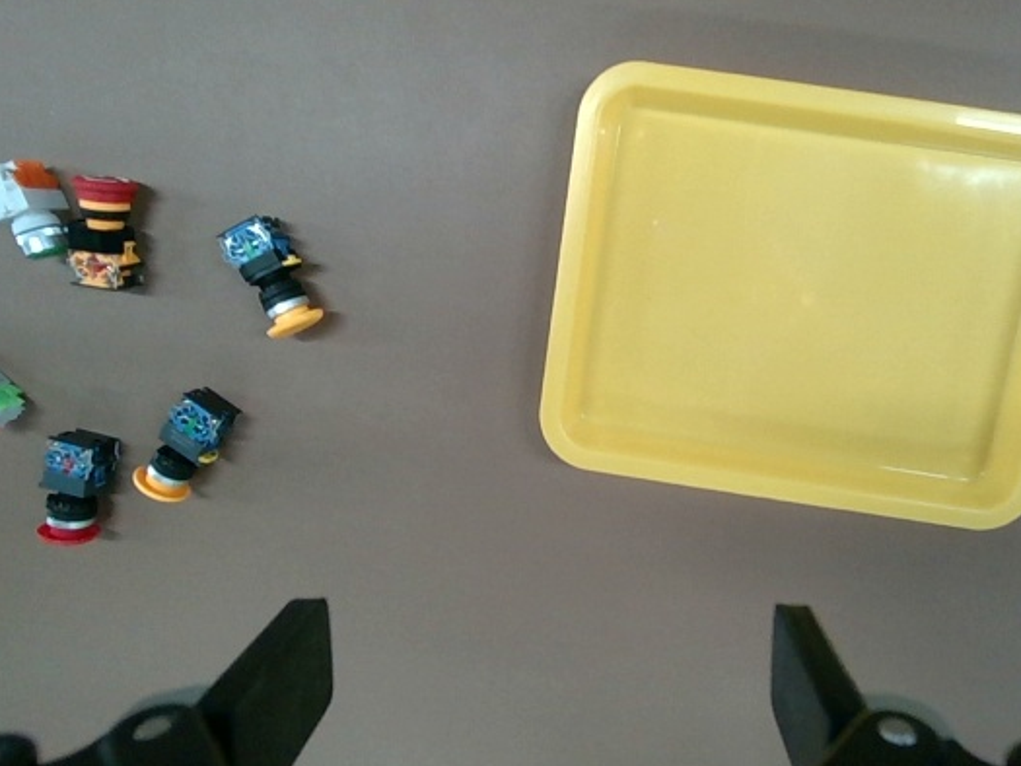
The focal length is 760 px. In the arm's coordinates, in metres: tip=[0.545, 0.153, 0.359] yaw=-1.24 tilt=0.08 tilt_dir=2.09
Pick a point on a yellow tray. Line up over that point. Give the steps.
Yellow tray: pixel (821, 298)
Where the gripper would land: (631, 367)
Error right in the picture ≈ 0.127 m
Error up in the picture ≈ 0.046 m
Picture right, in the arm's axes = (cos(yaw), sin(yaw)) = (cos(-1.24), sin(-1.24)) = (0.325, -0.946)
Picture up, in the arm's axes = (-sin(yaw), cos(yaw)) = (0.946, 0.325)
Move = error right · picture right + error up · picture up = 0.127 · (0.325, -0.946) + 0.046 · (0.946, 0.325) = (0.085, -0.105) m
Target = tip + move = (0.545, 0.153) + (0.085, -0.105) = (0.630, 0.048) m
Distance to move = √(0.085² + (-0.105)²) = 0.135 m
Already lined up (within 0.02 m)? 0.135 ≥ 0.02, so no
